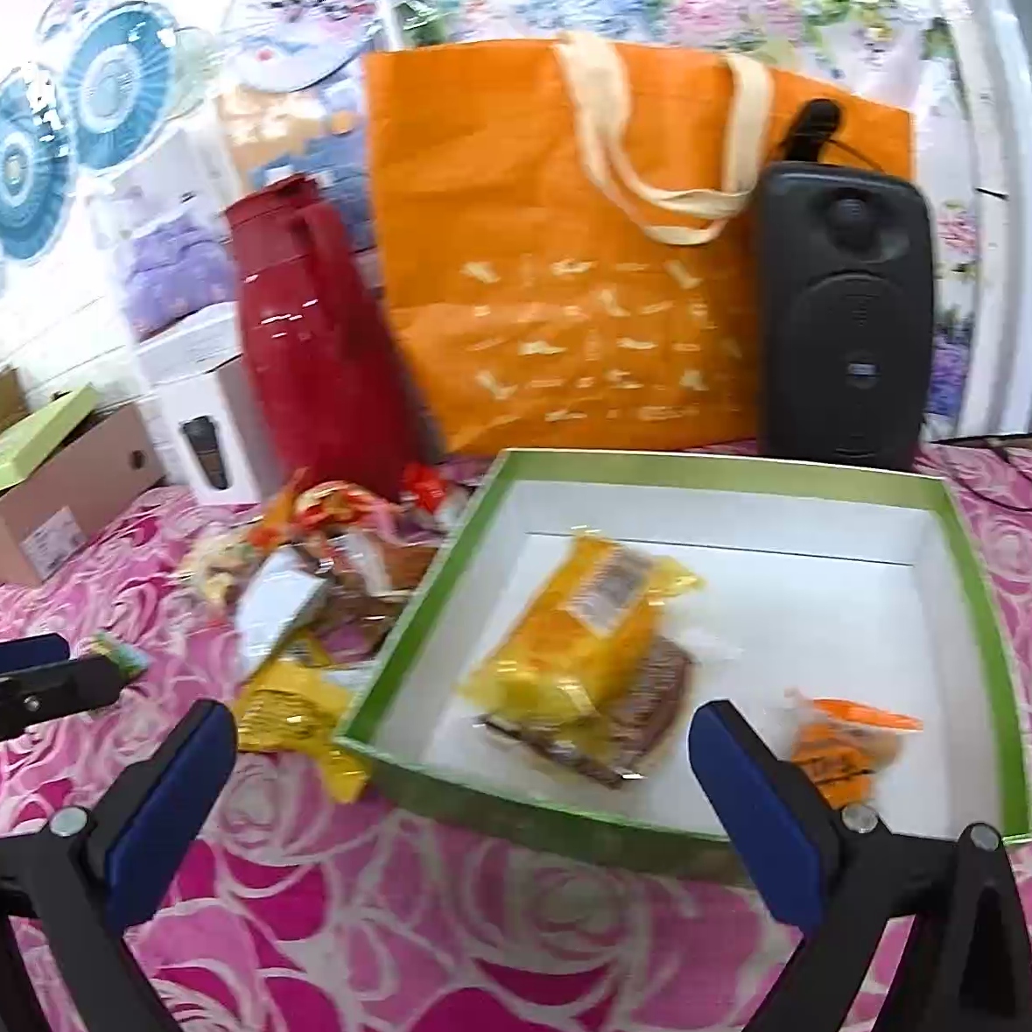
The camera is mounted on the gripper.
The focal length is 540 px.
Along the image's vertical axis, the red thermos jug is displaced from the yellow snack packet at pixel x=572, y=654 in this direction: up.
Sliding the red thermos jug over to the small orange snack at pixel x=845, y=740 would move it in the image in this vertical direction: down.
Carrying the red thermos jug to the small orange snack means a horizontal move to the right in the frame.
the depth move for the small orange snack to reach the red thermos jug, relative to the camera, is farther
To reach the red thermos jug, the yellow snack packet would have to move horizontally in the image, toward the left.
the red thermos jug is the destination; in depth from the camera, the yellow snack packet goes farther
